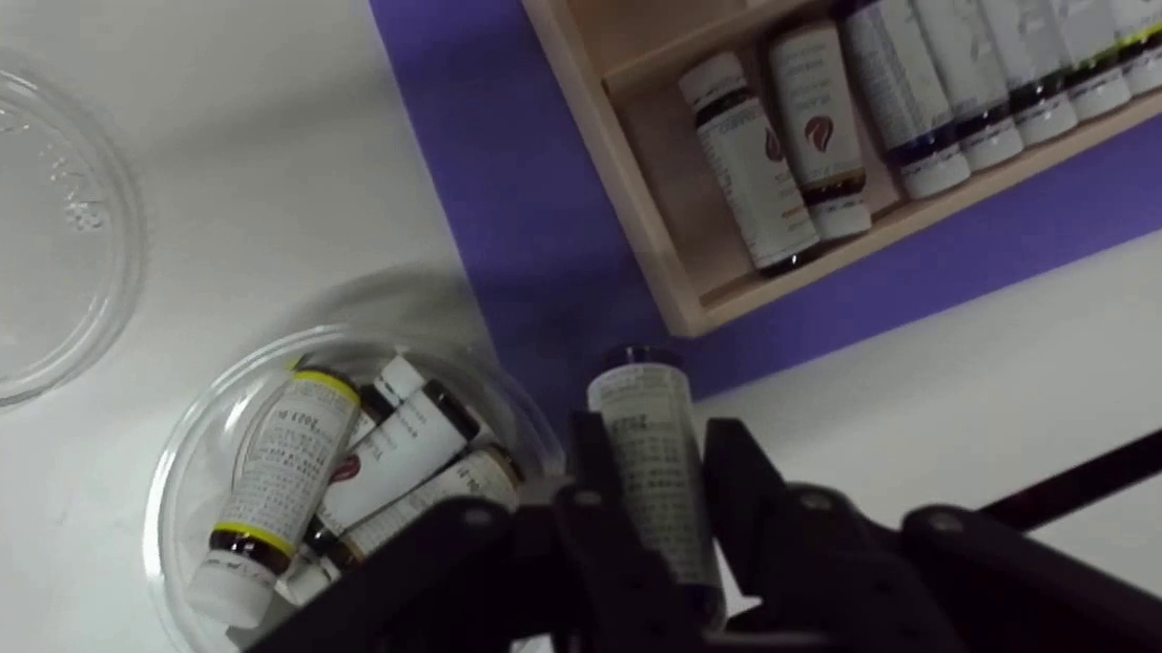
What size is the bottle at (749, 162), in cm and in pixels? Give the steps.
True span ≈ 7.9 cm
Edge pixels: (704, 62), (796, 267)
Span in the image = √((796 - 704)² + (267 - 62)²) = 225 px
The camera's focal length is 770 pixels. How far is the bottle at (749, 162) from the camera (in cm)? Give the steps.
Distance = focal length · true span / span in the image = 770 · 7.9 / 225 = 27.0 cm
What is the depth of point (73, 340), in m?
0.265
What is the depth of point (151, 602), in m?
0.275
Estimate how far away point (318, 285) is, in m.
0.276
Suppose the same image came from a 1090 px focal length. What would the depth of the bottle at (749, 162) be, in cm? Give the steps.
Distance = focal length · true span / span in the image = 1090 · 7.9 / 225 = 38.3 cm
